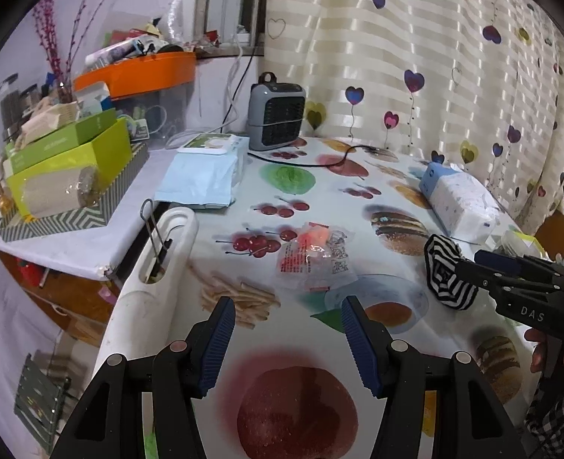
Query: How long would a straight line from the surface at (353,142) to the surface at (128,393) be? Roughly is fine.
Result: 60 cm
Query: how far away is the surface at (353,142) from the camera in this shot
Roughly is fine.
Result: 53 cm
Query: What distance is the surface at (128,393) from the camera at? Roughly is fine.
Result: 5 cm
